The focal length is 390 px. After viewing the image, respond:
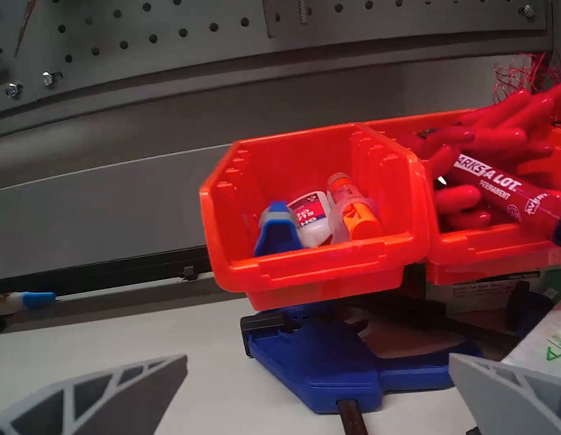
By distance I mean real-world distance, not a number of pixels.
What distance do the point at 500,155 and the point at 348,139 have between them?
12.9 centimetres

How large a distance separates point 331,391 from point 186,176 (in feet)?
0.671

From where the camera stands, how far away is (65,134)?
0.453 m

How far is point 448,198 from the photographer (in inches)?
7.24

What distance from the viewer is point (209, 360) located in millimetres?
311

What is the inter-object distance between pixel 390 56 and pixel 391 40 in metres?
0.014

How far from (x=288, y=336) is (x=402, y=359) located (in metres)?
0.084

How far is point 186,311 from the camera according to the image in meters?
0.396

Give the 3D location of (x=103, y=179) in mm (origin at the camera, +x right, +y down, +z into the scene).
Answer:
(-147, -32, 328)

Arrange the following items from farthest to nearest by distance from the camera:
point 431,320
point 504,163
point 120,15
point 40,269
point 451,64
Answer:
point 451,64
point 40,269
point 120,15
point 431,320
point 504,163

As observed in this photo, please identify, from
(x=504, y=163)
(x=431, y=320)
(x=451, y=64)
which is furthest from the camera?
(x=451, y=64)

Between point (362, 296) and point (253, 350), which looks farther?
point (362, 296)

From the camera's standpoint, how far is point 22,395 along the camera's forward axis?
30.3 cm

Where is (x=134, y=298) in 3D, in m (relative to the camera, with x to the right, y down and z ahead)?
(-0.169, 0.090, 0.445)

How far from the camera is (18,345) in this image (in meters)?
0.383

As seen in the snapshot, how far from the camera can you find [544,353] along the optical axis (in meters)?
0.190

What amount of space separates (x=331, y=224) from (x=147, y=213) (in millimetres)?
178

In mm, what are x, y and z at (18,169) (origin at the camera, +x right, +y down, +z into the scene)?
(-317, -61, 462)

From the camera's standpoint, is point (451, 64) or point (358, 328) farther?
point (451, 64)

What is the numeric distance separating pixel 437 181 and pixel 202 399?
0.216 meters

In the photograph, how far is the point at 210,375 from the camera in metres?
0.293

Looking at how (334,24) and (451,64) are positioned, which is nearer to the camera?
(334,24)

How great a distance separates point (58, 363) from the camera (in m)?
0.341
